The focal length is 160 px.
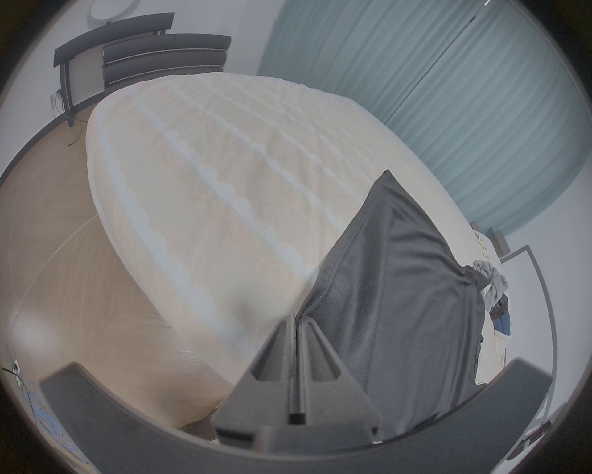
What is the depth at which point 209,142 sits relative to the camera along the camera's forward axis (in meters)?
0.16

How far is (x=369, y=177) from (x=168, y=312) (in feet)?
1.17

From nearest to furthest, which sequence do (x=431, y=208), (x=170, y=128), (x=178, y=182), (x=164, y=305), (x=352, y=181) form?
(x=164, y=305)
(x=178, y=182)
(x=170, y=128)
(x=352, y=181)
(x=431, y=208)

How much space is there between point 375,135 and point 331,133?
350 millimetres

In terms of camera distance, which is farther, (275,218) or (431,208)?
(431,208)

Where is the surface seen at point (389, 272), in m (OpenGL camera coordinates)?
(0.119, -0.044, -0.181)

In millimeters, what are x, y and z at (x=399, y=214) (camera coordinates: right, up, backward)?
(179, 38, -244)

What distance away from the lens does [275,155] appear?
0.20 meters

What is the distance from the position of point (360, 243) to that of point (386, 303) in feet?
0.25

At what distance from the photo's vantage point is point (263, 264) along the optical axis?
12.7 cm

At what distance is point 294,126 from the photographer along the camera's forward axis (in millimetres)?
262

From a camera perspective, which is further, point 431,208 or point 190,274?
point 431,208

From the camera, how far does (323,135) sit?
294 mm

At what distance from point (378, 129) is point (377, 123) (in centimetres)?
20.3

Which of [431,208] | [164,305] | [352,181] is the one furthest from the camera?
[431,208]

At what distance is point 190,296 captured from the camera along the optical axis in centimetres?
9.8

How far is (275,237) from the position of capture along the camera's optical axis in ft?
0.47

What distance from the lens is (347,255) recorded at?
0.17m

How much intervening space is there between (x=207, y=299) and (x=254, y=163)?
151 millimetres

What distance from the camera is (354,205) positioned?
0.722 ft

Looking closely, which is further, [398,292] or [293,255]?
[398,292]

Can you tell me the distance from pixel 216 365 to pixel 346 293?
0.424 ft

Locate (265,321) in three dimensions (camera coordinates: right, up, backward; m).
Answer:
(-0.022, -0.062, -0.109)
